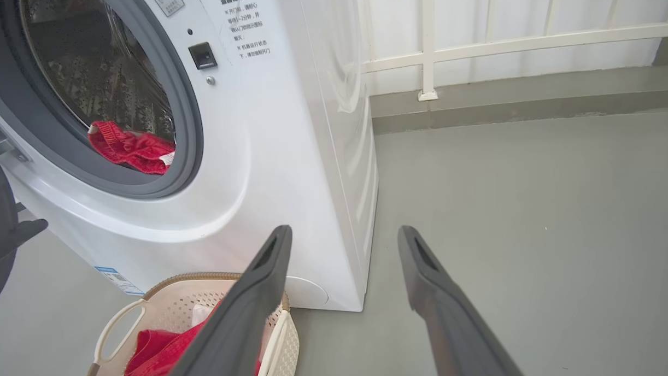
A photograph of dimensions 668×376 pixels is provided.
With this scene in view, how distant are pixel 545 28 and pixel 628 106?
339 millimetres

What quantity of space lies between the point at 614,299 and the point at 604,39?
31.83 inches

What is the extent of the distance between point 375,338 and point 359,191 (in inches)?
9.91

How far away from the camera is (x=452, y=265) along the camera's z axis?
53.4cm

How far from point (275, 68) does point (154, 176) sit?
11.57 inches

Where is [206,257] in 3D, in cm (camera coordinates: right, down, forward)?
(-21.5, 11.7, 44.9)

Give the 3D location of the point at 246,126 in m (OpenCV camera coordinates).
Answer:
(-0.091, -0.063, 0.278)

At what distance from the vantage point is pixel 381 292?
52.0 centimetres

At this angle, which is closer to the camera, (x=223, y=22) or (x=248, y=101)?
(x=223, y=22)

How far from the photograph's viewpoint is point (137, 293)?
0.607m

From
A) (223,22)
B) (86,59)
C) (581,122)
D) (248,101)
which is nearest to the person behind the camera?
(223,22)

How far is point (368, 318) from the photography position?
48.5cm

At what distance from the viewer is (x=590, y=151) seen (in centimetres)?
69.3

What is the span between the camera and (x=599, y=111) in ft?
2.576

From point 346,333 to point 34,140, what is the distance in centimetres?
56.9

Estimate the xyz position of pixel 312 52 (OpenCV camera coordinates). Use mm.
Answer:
(-22, -132, 262)

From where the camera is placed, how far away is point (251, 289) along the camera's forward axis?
7.1 cm

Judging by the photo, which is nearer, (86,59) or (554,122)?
(86,59)

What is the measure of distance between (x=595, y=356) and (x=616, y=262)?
0.642 ft

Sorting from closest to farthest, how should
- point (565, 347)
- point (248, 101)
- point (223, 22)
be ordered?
1. point (223, 22)
2. point (248, 101)
3. point (565, 347)

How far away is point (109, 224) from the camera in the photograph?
1.472ft

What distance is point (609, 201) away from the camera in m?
0.562

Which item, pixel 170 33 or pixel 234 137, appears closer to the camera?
pixel 170 33
